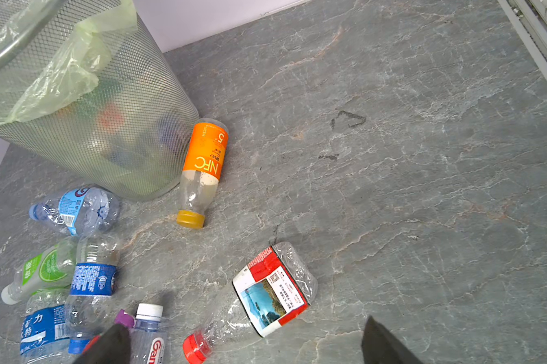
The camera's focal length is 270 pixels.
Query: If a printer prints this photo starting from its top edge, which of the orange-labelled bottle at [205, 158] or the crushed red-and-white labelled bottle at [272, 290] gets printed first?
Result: the orange-labelled bottle
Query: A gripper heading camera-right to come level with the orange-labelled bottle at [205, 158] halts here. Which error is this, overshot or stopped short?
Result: overshot
